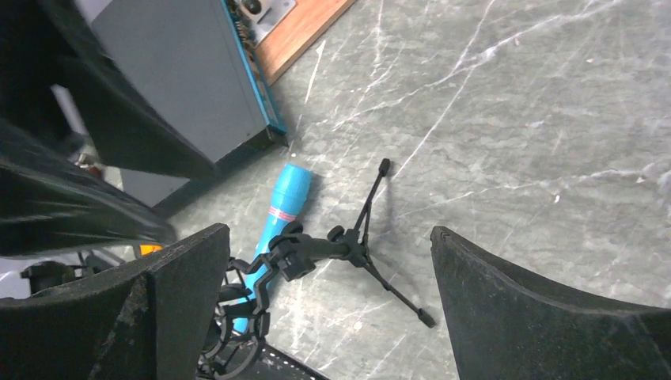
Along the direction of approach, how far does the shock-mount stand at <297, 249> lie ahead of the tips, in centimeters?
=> ~4.9 cm.
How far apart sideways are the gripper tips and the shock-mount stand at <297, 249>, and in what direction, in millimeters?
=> Left by 28 mm.
